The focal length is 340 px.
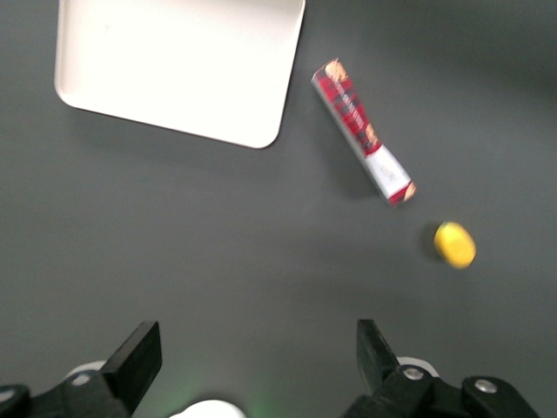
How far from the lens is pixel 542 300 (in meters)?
0.621

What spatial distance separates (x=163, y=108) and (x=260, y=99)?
16.2 cm

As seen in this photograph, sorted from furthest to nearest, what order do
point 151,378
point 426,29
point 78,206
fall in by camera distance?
point 78,206, point 426,29, point 151,378

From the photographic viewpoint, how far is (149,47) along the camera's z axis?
1.761 feet

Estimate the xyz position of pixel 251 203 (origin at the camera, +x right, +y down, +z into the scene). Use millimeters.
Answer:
(-50, -18, 588)

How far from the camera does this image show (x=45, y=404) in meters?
0.100

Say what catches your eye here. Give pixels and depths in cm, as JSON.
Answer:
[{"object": "tray", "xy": [175, 65], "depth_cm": 54.3}, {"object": "box", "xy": [361, 131], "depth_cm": 50.1}]

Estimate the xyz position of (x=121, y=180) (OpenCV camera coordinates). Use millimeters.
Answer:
(-275, -57, 580)

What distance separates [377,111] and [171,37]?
0.353m

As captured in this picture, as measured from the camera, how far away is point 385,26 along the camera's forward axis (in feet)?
1.736

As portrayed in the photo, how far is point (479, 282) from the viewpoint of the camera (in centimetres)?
61.3

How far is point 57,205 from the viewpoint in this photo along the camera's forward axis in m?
0.590

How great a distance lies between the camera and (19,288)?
625 mm

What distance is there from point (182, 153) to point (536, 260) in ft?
2.153

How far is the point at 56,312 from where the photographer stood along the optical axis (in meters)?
0.634

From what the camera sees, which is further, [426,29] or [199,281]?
[199,281]

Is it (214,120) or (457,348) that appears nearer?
(214,120)

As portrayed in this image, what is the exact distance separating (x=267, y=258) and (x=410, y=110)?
0.350m
